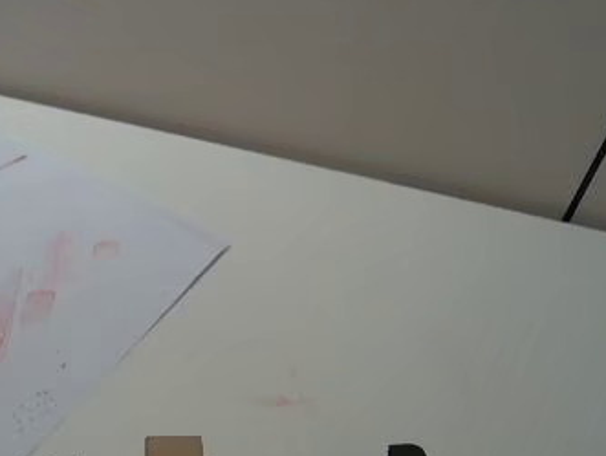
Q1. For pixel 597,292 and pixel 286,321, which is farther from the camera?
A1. Pixel 597,292.

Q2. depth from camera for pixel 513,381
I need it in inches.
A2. 13.4 inches.

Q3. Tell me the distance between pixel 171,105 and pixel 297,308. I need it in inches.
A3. 7.1 inches.

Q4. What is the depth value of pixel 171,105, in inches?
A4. 18.1 inches.

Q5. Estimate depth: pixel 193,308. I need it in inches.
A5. 13.2 inches.

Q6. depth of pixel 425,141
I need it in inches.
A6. 18.3 inches.

